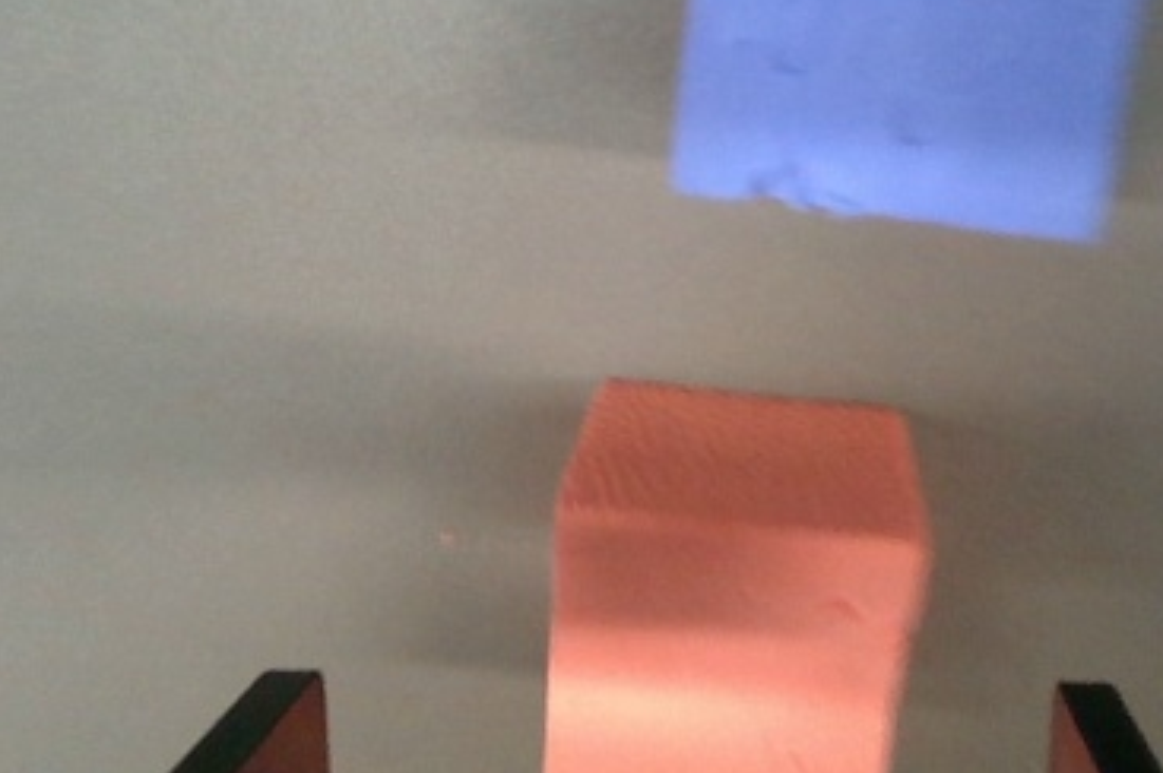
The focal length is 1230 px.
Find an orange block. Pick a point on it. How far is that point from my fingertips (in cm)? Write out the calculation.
Where the fingertips would meet: at (690, 750), depth ≈ 16.4 cm
Orange block: at (733, 625), depth ≈ 19.5 cm
Forward = object depth - fingertip depth = 19.5 - 16.4 = 3.1 cm
Right of the fingertips ≈ 0.5 cm
Down from the fingertips ≈ -0.8 cm
Distance = √(forward² + right² + down²) = √(3.1² + 0.5² + (-0.8)²) = 3.2 cm
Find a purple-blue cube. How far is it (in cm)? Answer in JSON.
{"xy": [923, 4], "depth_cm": 16.8}
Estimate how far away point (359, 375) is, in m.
0.24
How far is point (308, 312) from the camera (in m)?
0.24
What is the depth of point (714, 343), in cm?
24.3
